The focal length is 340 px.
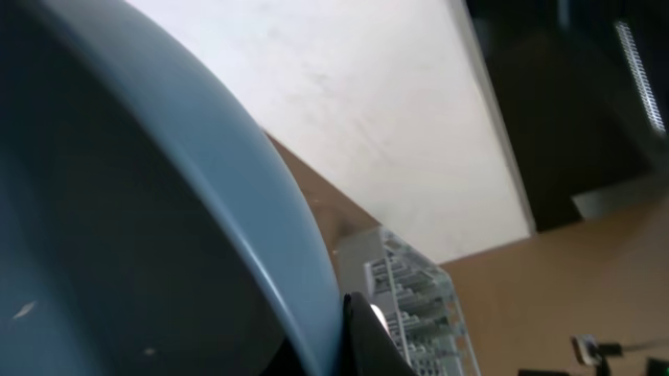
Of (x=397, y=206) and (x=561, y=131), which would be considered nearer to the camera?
(x=561, y=131)

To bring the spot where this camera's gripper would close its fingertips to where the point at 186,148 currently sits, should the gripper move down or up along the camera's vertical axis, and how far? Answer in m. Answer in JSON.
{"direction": "up", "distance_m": 0.040}

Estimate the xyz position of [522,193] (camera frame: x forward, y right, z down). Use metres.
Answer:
(0.939, 0.514, 0.014)

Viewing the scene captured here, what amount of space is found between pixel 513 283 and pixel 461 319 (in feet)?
1.068

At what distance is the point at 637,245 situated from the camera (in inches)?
40.03

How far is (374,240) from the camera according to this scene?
642 millimetres

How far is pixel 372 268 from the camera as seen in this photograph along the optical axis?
61.8cm

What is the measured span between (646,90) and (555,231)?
60.2 cm

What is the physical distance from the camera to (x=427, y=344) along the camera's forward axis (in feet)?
2.710

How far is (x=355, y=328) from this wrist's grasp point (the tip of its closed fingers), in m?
0.026

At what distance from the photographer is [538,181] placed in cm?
89.6

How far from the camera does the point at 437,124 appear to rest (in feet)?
2.178

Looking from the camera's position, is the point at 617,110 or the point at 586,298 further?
the point at 586,298

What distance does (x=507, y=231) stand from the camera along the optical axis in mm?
1133

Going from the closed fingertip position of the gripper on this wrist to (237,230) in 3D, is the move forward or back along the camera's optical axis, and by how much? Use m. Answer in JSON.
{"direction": "back", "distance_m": 0.037}

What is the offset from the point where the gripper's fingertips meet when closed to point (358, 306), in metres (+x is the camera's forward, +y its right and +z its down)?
(-0.015, 0.006, -0.006)

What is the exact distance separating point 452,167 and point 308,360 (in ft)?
2.568

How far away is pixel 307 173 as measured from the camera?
0.700m

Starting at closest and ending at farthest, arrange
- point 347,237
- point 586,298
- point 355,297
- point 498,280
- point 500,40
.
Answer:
point 355,297 → point 500,40 → point 347,237 → point 586,298 → point 498,280

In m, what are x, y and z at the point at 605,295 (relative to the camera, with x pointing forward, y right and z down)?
(0.999, 0.799, 0.317)

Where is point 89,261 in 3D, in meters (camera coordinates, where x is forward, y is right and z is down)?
(0.144, -0.106, 0.031)

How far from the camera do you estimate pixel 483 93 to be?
2.004 feet

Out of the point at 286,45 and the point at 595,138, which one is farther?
the point at 595,138

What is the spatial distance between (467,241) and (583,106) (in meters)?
0.589

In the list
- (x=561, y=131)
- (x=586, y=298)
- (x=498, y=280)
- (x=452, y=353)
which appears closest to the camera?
(x=561, y=131)

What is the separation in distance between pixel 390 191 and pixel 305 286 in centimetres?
78.5

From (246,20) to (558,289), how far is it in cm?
116.5
